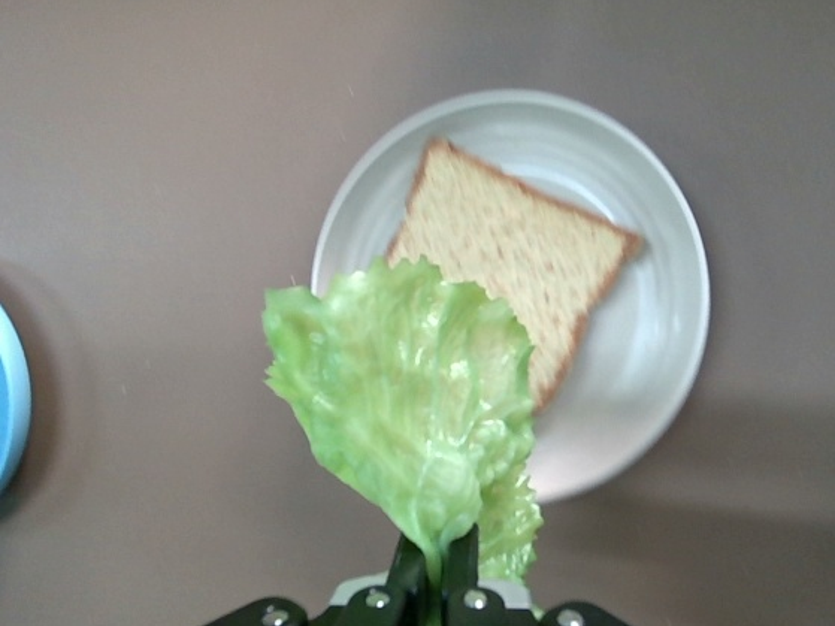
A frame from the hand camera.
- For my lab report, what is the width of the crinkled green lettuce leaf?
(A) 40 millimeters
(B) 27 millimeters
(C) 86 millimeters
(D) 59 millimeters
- D
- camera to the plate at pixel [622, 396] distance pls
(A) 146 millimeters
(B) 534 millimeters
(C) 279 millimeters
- C
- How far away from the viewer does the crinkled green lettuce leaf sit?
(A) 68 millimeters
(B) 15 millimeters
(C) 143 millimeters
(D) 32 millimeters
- C
